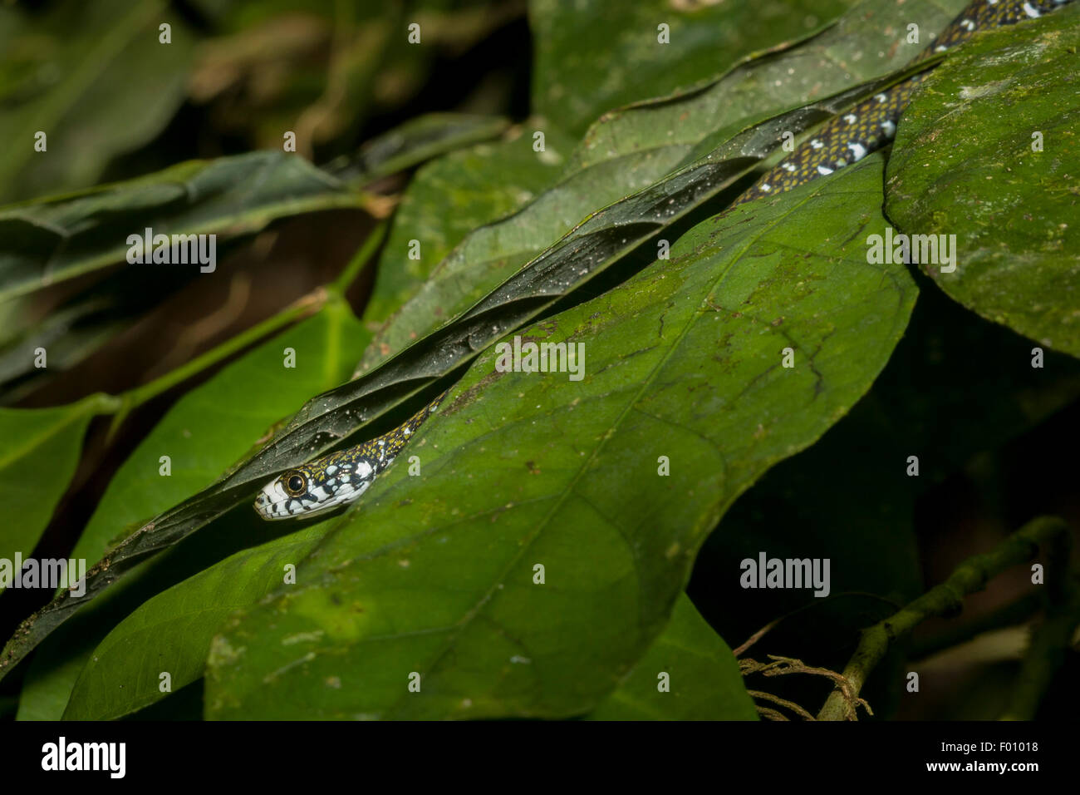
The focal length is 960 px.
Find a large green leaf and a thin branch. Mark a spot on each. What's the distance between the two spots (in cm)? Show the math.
Large green leaf: pixel (579, 481), depth ≈ 19.8 cm
Thin branch: pixel (939, 607), depth ≈ 25.4 cm
Difference across the image ≈ 10.4 cm
Depth difference = 25.4 − 19.8 = 5.6 cm
Total distance = √(difference across the image² + depth difference²) = √(10.4² + 5.6²) = 11.8 cm
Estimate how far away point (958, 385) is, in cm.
34.9
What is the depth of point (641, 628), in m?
0.173
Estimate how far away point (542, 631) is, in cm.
17.7
